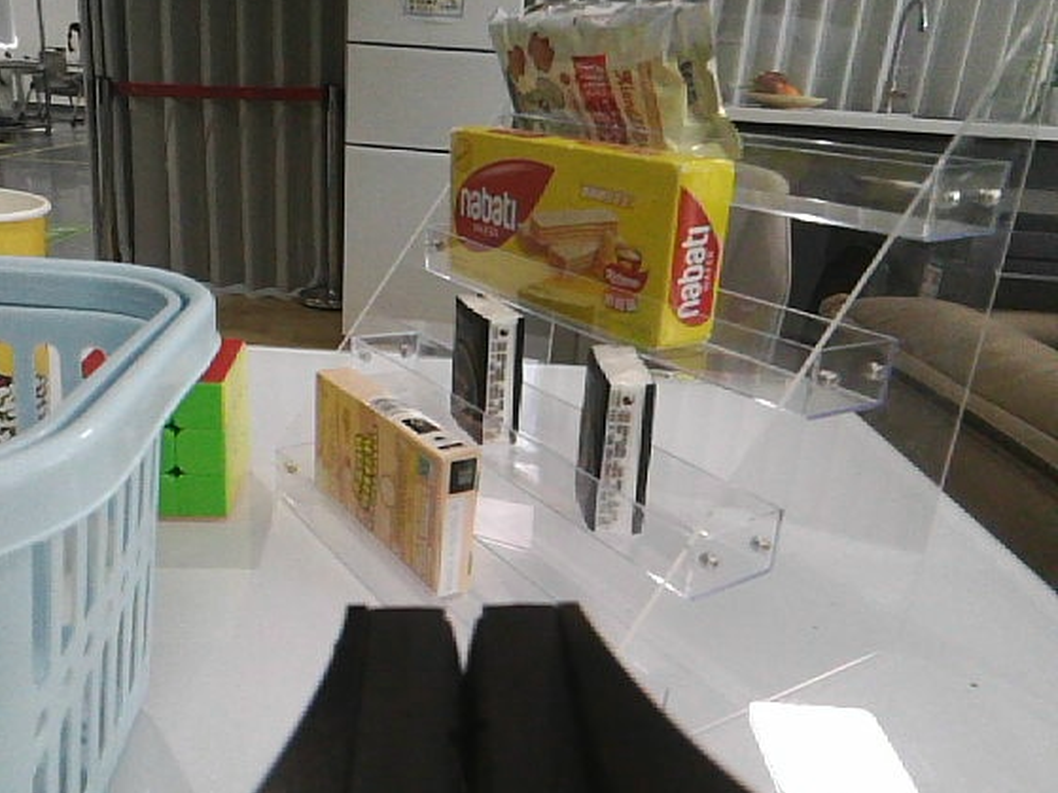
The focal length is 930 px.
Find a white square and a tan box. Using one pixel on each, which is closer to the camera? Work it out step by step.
White square: pixel (831, 756), depth ≈ 41.0 cm
Tan box: pixel (394, 472), depth ≈ 51.6 cm
Depths: 41.0 < 51.6
Answer: white square
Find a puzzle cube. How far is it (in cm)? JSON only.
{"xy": [203, 428], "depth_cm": 55.3}
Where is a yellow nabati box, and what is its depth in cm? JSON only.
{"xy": [595, 228], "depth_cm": 48.1}
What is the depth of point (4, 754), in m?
0.247
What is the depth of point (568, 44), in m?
0.516
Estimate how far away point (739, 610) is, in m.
0.517
